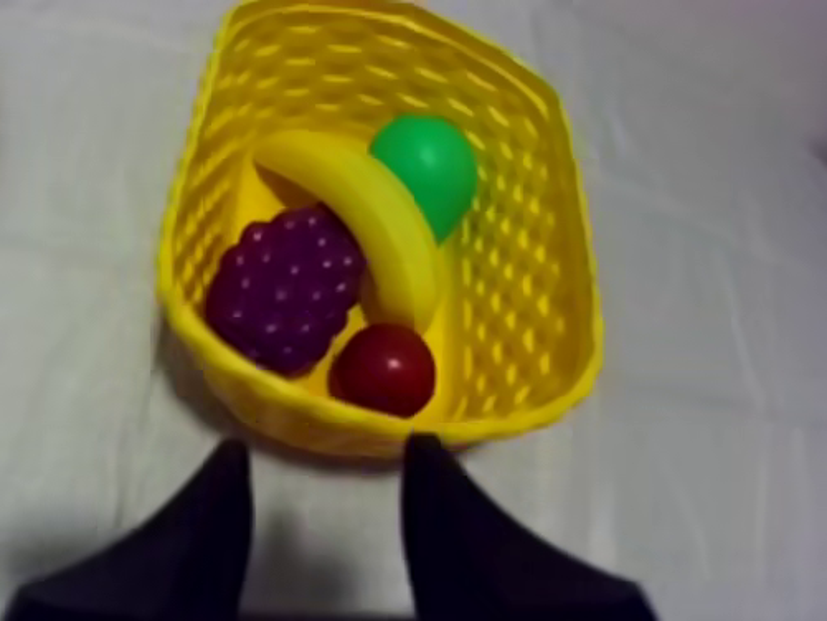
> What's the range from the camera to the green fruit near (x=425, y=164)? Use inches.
12.8in
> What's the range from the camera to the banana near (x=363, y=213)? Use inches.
12.1in
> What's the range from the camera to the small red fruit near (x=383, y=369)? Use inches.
11.4in
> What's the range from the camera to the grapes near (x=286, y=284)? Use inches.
11.3in
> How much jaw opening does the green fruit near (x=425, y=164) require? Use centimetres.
6.2cm
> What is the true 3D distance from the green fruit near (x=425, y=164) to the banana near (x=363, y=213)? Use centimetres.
4.6cm
